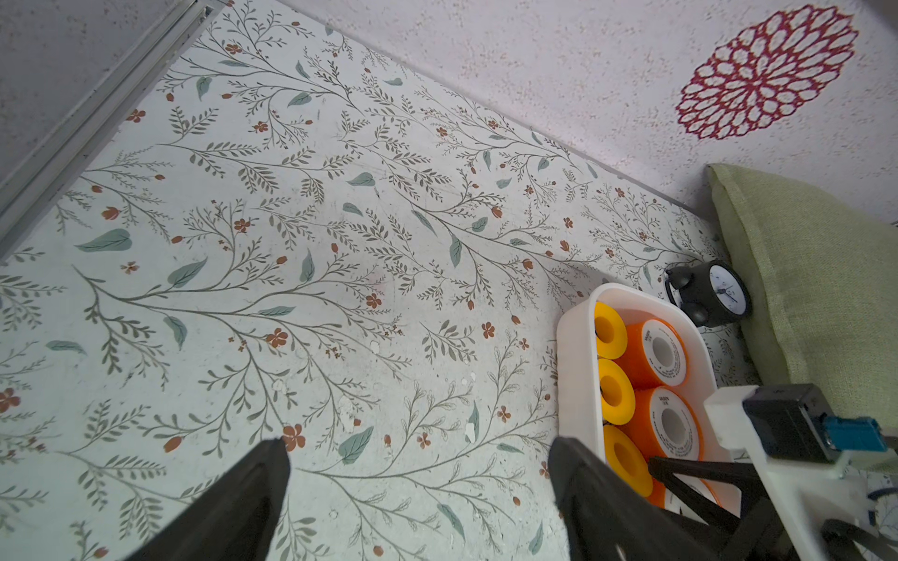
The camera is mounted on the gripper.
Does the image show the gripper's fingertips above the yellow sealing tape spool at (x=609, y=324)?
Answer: no
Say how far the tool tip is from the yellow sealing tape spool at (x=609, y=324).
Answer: 31.1 cm
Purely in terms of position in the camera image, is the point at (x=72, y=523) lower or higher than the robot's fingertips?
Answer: lower
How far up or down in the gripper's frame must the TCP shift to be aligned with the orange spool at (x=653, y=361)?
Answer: down by 13.4 cm
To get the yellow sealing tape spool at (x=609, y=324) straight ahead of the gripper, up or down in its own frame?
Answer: down
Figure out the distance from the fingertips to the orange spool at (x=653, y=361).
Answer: 33.5 cm
